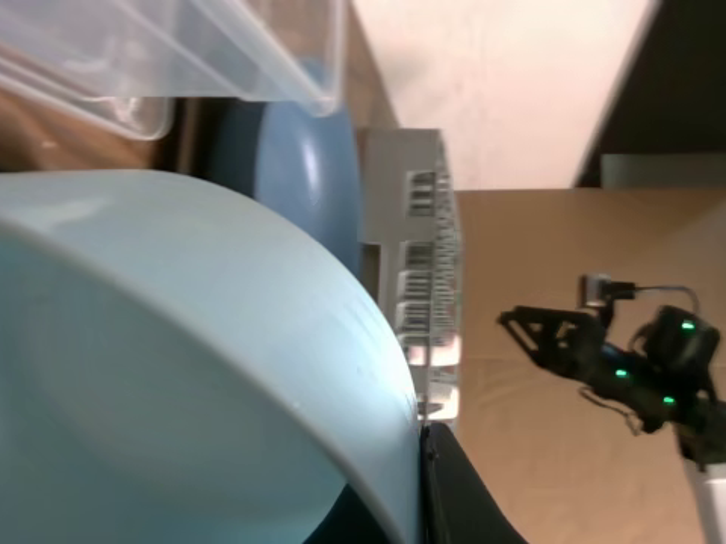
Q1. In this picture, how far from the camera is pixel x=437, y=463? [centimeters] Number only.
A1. 7.2

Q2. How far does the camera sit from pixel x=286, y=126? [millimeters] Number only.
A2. 384

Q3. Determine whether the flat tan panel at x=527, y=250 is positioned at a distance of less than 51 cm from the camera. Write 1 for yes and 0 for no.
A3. 0

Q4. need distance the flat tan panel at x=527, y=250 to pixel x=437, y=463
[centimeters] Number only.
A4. 111.7

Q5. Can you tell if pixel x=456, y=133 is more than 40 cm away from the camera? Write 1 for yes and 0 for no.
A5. 1

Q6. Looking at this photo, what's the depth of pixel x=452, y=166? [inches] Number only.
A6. 41.5

